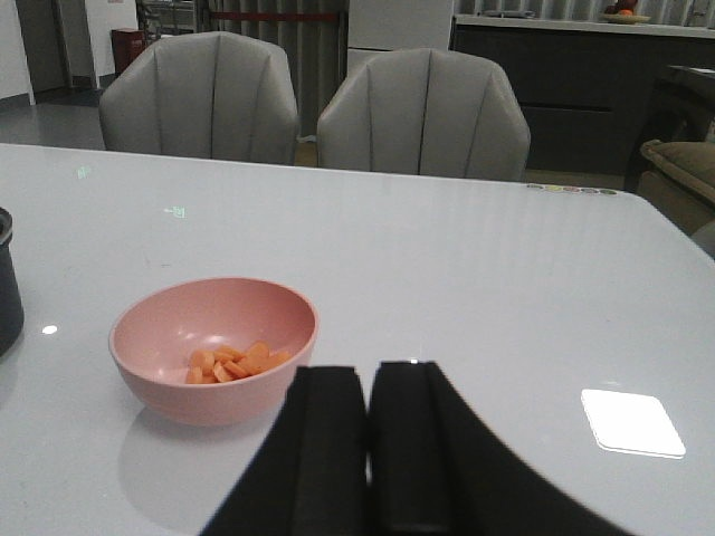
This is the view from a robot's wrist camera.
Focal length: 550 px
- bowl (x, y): (213, 346)
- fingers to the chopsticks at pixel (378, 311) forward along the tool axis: not in the image
